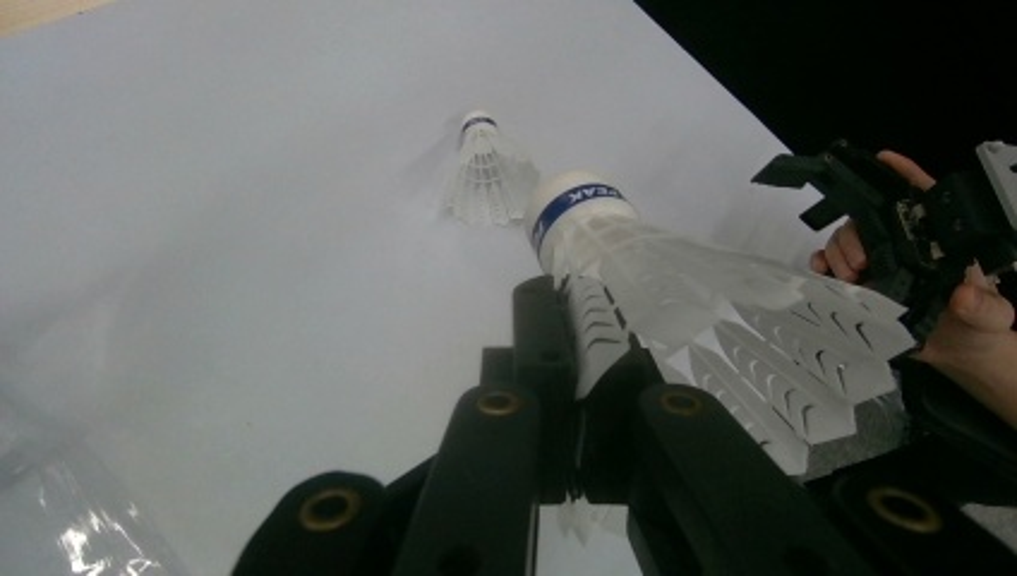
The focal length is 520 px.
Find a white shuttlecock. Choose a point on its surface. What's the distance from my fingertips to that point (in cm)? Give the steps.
Where the fingertips would meet: pixel (553, 322), depth ≈ 11.4 cm
White shuttlecock: pixel (495, 176), depth ≈ 37.0 cm
Ahead = object depth − fingertip depth = 37.0 − 11.4 = 25.6 cm
Right of the fingertips ≈ -1.9 cm
Down from the fingertips ≈ -8.7 cm
Total distance = √(ahead² + right² + down²) = √(25.6² + (-1.9)² + (-8.7)²) = 27.1 cm
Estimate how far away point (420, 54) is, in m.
0.389
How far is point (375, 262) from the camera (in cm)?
32.0
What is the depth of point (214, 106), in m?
0.318
